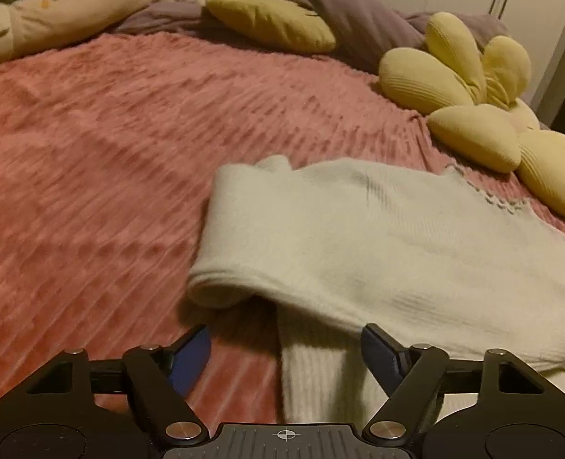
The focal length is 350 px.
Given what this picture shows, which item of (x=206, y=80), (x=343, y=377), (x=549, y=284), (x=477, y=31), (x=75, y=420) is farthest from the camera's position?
(x=477, y=31)

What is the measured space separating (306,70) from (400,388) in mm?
575

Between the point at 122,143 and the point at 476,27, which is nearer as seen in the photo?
the point at 122,143

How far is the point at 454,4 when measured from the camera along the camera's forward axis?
4.881 ft

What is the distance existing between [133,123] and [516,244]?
397mm

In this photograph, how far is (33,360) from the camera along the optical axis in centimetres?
12.8

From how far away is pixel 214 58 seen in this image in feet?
1.73

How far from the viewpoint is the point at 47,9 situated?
408mm

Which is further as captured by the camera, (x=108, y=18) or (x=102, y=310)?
(x=108, y=18)

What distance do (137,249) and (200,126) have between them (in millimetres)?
174

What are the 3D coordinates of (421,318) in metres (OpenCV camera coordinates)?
(0.078, 0.049, 0.180)

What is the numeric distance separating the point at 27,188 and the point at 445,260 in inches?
12.70

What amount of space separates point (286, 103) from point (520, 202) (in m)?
0.32

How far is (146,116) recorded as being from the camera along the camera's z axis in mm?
327

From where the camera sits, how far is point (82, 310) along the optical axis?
15.7cm

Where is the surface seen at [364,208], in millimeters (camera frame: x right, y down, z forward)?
(63, -17, 263)

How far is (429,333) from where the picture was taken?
16.8 centimetres

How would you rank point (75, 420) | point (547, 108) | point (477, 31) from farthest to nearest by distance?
point (547, 108), point (477, 31), point (75, 420)

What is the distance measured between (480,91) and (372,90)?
23.2cm

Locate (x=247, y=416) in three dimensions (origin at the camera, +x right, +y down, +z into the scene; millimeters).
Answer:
(-16, 83, 138)

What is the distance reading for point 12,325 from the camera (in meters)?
0.14

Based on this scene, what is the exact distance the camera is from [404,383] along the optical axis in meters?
0.08

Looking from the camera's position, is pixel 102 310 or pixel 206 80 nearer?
pixel 102 310
